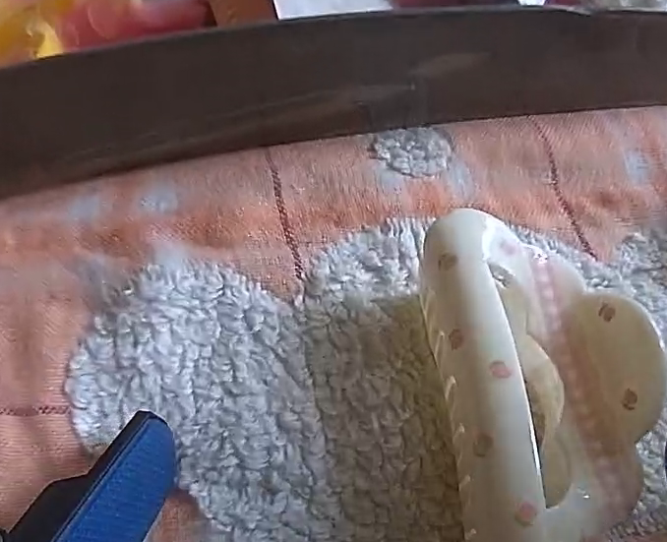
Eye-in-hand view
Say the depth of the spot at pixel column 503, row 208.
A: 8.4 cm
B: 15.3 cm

B

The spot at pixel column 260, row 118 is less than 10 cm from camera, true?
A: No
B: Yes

A

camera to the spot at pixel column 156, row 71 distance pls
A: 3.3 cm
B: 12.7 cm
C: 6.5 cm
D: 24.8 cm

B

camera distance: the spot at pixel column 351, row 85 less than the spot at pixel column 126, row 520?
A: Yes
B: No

B

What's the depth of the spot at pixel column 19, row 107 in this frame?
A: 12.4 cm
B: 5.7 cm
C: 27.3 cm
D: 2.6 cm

A

